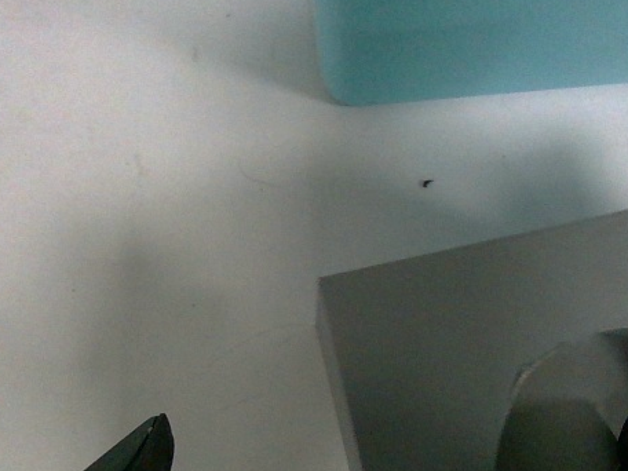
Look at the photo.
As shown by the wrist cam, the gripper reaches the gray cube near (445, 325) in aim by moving up.
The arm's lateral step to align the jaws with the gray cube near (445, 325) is 0.010 m to the right.
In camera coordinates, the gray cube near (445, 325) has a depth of 0.094 m.
